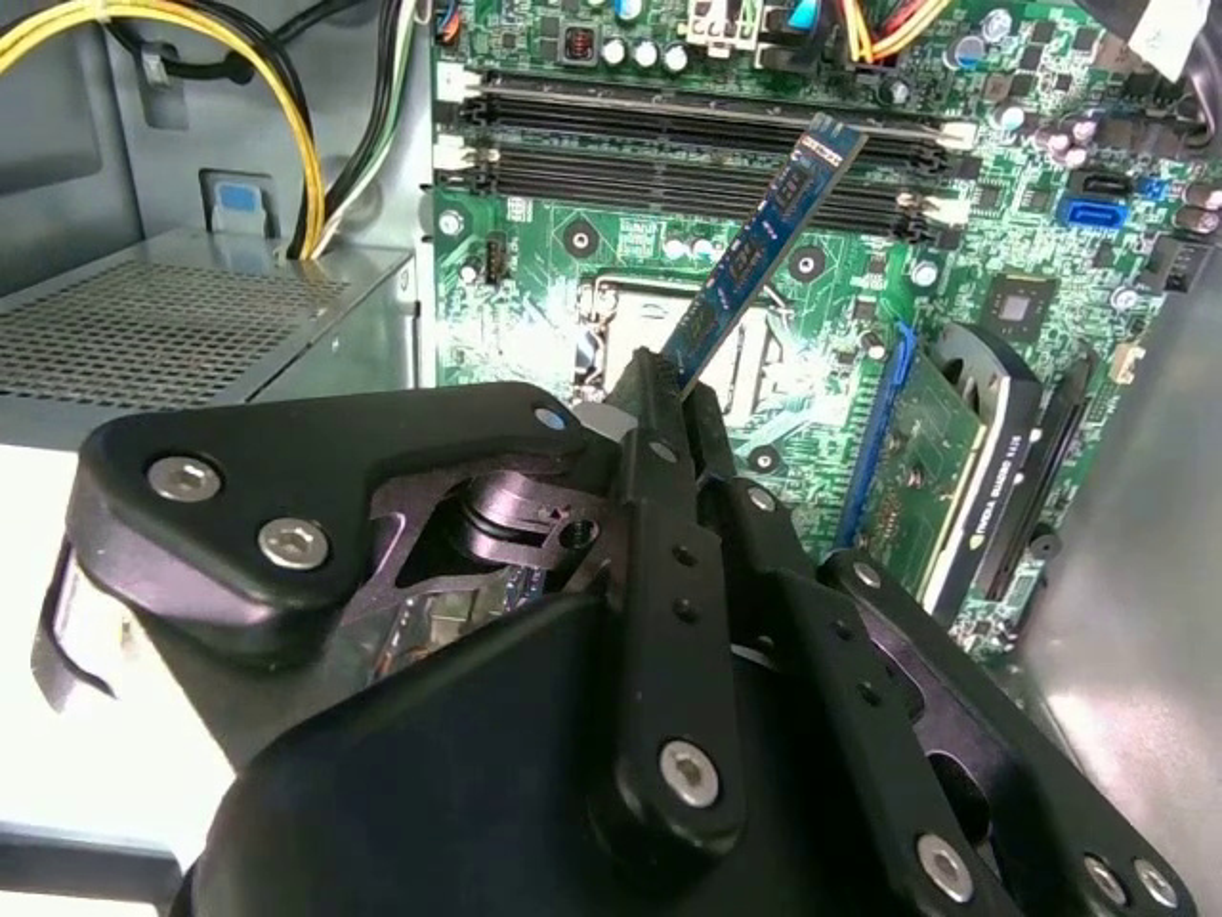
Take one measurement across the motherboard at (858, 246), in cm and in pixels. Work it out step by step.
Actual span: about 25.0 cm
Edges: (441, 38), (1131, 383)
Span in the image = sqrt((1131 - 441)^2 + (383 - 38)^2) = 771 px
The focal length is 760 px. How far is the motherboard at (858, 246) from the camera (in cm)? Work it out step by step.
Depth = focal length * actual span / span in the image = 760 * 25.0 / 771 = 24.6 cm
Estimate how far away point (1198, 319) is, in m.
0.23
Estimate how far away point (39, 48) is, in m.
0.22
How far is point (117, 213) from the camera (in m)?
0.26
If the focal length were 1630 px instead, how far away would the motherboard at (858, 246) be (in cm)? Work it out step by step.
Depth = focal length * actual span / span in the image = 1630 * 25.0 / 771 = 52.9 cm
